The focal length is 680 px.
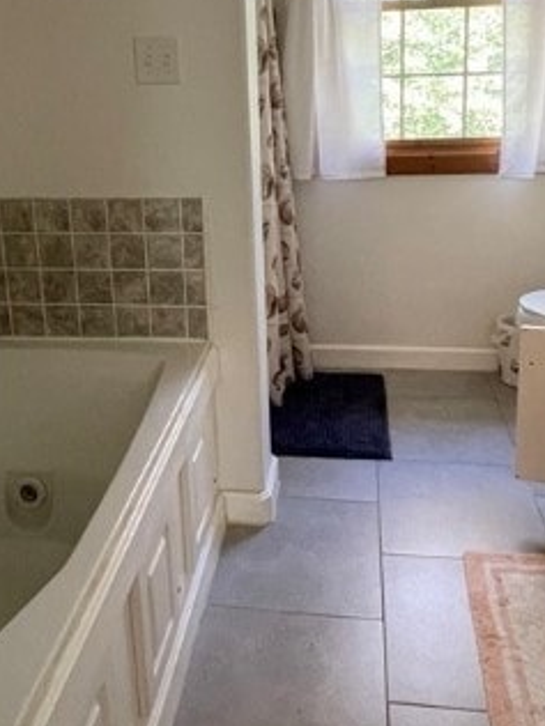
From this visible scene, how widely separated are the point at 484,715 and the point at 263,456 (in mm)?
784

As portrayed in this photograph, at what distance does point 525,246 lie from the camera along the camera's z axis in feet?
8.77

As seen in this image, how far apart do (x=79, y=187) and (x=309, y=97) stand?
112 centimetres

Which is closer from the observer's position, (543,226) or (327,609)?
(327,609)

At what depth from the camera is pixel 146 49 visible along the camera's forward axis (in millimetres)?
1536

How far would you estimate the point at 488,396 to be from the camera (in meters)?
2.74

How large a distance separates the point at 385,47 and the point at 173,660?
6.90 feet

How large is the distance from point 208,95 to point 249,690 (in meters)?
1.34

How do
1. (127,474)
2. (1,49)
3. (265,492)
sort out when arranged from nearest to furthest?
(127,474), (1,49), (265,492)

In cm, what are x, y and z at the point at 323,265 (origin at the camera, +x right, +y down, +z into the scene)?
(20, -44, 280)

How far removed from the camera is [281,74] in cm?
244

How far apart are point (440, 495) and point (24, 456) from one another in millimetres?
1218

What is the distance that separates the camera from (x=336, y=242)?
2746 millimetres

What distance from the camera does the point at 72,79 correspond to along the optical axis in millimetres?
1589

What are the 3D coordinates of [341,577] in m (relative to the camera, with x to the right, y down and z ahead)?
(0.17, 0.51, 1.91)

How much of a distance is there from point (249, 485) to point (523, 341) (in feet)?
2.82

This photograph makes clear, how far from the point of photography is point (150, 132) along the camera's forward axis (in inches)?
64.3

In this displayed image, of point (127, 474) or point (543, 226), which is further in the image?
point (543, 226)

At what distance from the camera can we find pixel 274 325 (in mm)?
2536

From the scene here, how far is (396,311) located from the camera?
285 cm

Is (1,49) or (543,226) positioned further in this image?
(543,226)

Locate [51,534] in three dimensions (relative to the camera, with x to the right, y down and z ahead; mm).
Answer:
(-539, 384, 1746)

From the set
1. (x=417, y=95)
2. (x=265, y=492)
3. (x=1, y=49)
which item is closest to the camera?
(x=1, y=49)
